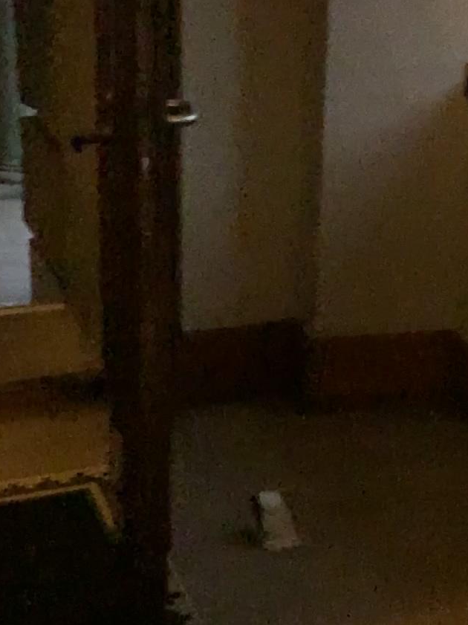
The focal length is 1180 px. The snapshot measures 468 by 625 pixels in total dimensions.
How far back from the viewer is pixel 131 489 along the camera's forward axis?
2081mm

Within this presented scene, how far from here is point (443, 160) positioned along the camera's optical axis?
3.09 meters

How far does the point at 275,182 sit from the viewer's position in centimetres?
317

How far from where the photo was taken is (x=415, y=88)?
300 centimetres

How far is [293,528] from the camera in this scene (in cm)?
269

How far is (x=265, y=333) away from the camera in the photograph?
331 cm

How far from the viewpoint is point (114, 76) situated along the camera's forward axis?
180 centimetres

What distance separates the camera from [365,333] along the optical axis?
3.22 metres

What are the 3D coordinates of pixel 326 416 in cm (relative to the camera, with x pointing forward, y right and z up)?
(321, 25, -28)

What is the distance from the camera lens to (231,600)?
2.42m
